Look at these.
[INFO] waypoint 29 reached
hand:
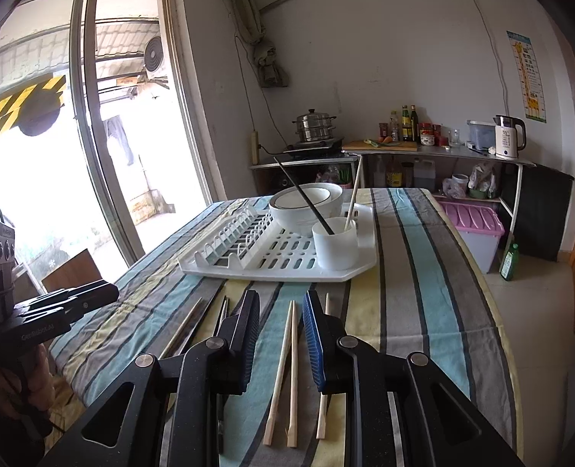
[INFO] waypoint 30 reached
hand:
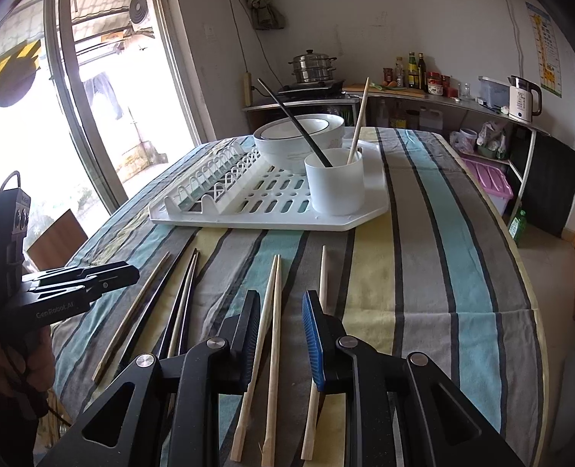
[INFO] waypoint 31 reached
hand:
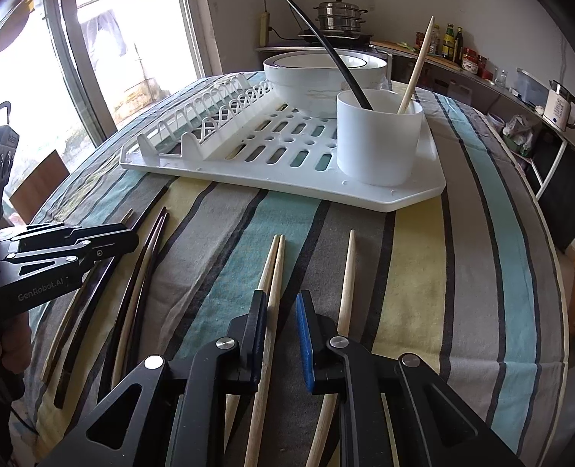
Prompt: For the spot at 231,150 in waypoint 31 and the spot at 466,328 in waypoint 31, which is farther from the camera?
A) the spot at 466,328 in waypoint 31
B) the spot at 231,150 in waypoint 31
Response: B)

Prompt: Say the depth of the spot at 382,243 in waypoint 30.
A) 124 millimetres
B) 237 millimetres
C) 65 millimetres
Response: B)

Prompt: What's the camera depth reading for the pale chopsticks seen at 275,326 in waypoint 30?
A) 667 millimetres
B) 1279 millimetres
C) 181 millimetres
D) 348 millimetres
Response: C)

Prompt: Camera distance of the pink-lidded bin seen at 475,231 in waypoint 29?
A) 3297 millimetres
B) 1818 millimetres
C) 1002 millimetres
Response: C)

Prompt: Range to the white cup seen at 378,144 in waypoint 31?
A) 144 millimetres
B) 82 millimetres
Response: A)

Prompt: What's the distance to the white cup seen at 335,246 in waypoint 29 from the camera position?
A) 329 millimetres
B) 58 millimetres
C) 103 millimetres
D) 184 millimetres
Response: A)

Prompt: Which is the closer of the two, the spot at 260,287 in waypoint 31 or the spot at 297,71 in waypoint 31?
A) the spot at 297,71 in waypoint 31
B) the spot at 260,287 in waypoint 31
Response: B)

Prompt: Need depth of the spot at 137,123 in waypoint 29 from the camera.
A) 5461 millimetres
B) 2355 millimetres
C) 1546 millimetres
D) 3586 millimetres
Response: B)

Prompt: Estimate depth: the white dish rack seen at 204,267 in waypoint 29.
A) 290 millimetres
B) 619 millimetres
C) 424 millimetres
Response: C)

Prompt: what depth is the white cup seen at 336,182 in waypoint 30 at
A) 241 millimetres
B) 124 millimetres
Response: A)

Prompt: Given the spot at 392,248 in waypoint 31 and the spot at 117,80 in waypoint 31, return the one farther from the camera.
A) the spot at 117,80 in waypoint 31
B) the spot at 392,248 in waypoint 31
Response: A)

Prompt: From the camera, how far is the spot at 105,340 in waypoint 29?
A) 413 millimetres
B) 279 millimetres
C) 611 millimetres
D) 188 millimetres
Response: B)

